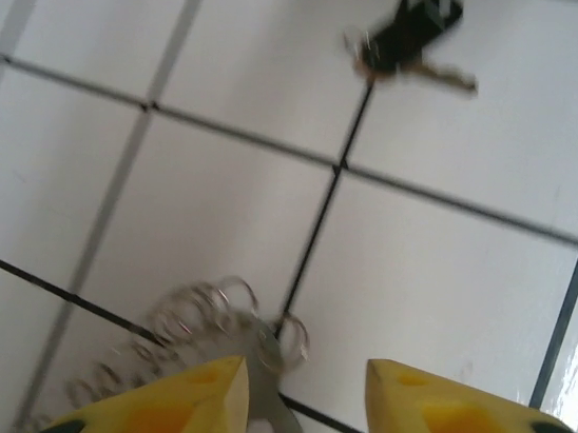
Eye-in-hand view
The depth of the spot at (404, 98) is 17.9 centimetres.
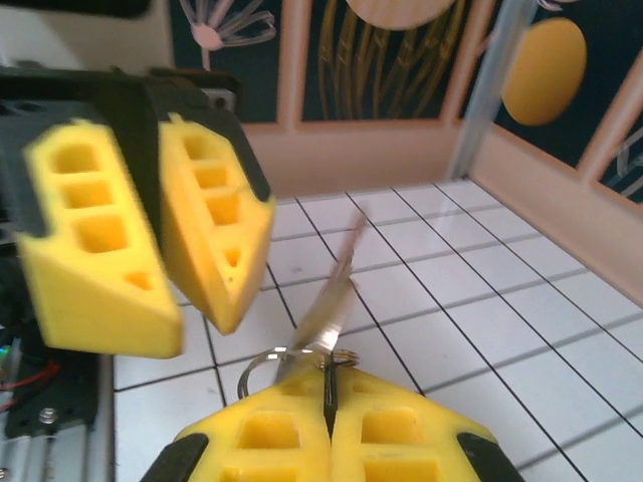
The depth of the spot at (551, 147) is 72.4 centimetres.
